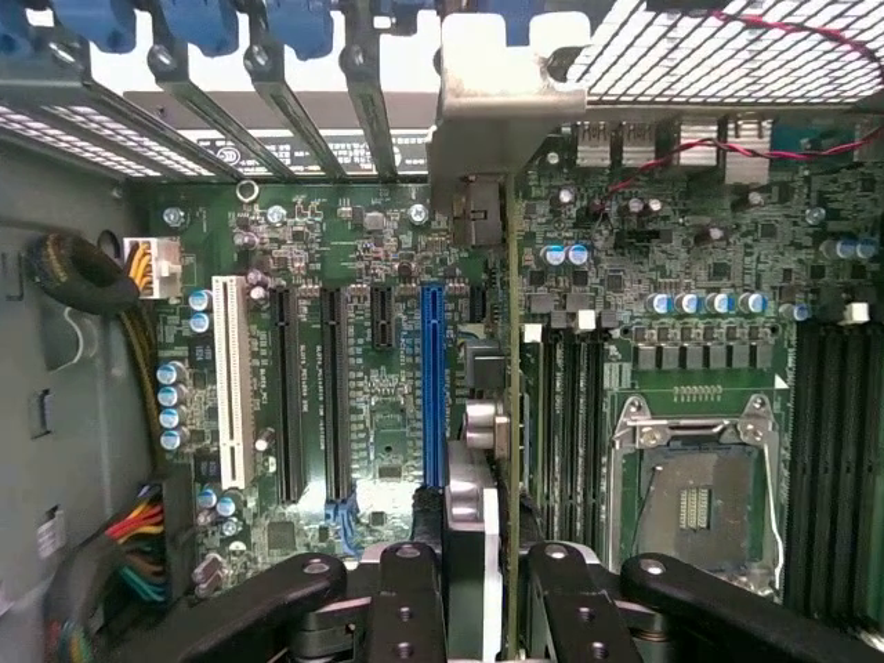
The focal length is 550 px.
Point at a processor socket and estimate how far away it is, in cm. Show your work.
Pixel: (699, 497)
Edges: (608, 485), (778, 483)
Apparent size = √((778 - 608)² + (485 - 483)²) = 170 px
Real size ≈ 7.8 cm
Depth = focal length · real size / apparent size = 550 · 7.8 / 170 = 25.2 cm
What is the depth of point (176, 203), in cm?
22.1
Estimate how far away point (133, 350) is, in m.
0.217
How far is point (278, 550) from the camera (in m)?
0.234
